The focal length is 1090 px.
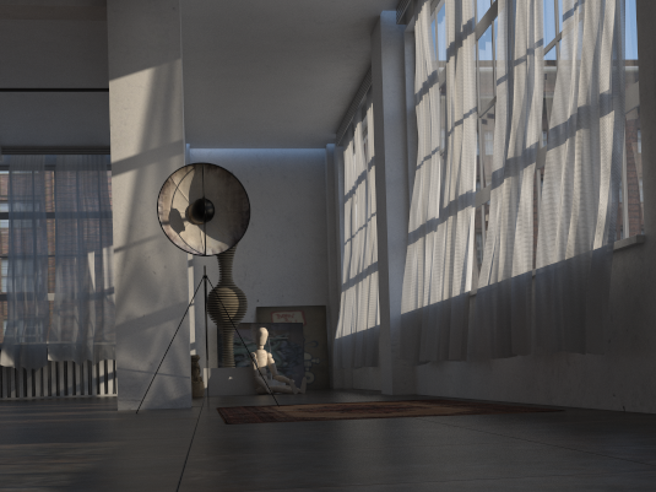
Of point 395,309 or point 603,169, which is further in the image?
point 395,309

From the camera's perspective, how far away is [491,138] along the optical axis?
8.51 meters

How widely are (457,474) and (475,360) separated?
6.20 meters

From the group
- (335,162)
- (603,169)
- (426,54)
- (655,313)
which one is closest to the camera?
(655,313)

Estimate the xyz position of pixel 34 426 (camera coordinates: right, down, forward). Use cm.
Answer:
(-164, 101, 610)

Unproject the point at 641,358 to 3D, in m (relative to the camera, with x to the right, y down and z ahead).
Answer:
(1.54, 0.55, 5.23)

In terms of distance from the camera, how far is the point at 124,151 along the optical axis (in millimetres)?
9068

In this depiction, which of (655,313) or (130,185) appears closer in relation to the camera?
(655,313)

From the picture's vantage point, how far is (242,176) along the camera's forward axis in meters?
18.2

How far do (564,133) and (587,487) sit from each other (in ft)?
14.2

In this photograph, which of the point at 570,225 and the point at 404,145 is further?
the point at 404,145

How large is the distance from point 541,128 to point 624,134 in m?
1.47

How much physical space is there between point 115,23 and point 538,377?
4669mm

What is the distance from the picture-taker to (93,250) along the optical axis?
57.5 feet

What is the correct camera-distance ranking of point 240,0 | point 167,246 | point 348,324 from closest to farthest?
point 167,246 → point 240,0 → point 348,324

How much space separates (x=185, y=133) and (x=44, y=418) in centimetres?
997

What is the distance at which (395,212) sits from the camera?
37.3 ft

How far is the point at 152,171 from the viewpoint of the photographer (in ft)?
29.8

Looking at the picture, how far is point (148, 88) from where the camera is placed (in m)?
9.15

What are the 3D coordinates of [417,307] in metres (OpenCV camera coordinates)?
(0.86, 0.59, 10.35)

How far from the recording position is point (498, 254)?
7.21 m

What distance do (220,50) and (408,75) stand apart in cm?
246

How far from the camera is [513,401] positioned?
7.49m
